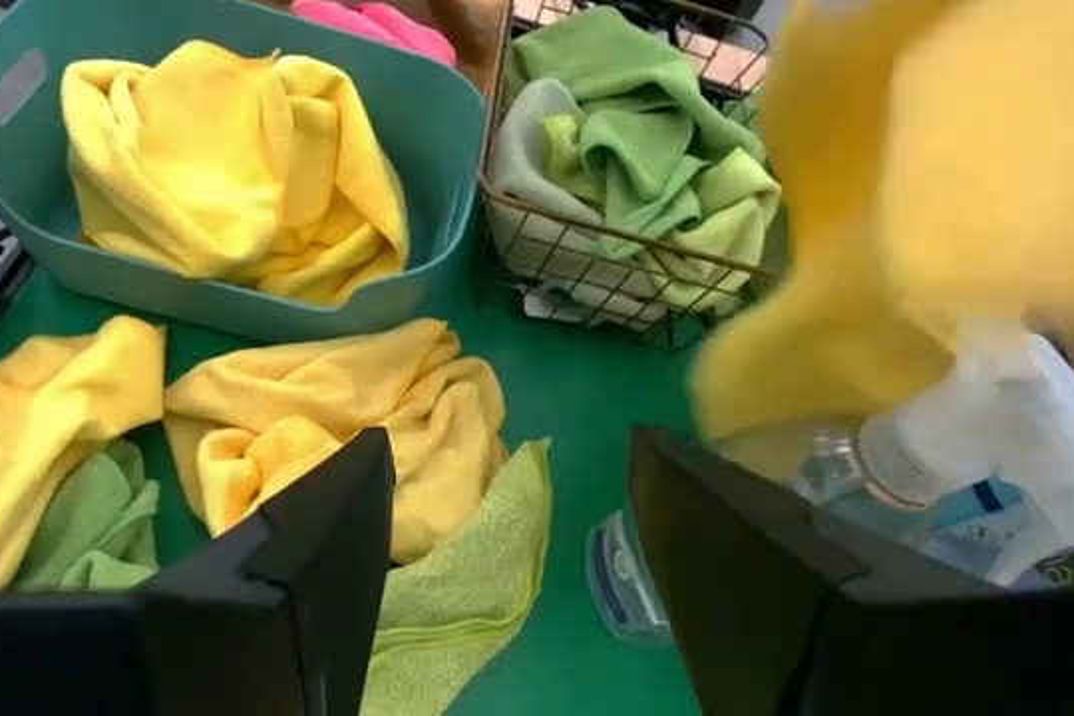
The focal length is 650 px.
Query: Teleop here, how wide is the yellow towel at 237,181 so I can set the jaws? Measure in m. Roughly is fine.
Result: 0.18
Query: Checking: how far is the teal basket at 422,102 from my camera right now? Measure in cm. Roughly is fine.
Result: 44
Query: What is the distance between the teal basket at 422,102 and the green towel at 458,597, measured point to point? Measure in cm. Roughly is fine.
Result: 31
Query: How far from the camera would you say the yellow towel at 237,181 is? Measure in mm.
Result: 362
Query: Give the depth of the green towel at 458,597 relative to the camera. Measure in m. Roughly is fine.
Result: 0.32
